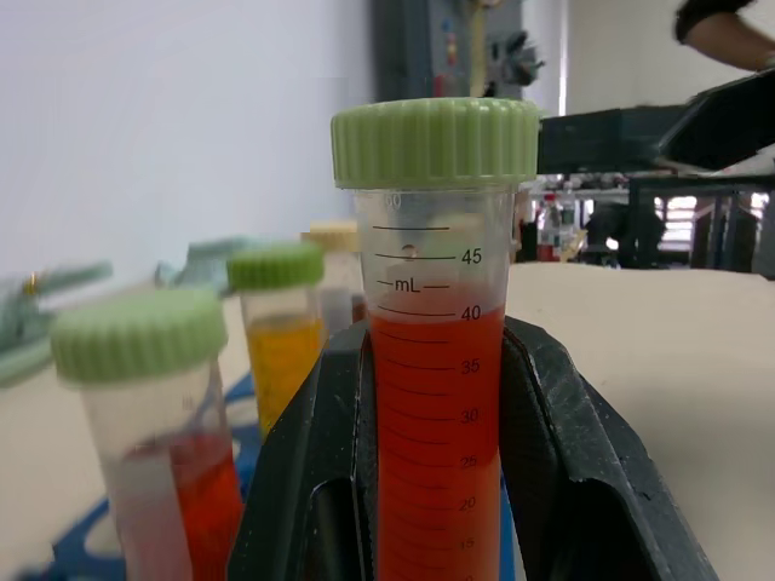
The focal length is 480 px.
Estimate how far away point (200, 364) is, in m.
0.102
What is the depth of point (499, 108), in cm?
6.7
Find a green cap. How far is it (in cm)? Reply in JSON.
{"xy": [464, 142], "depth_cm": 6.6}
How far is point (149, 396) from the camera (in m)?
0.096
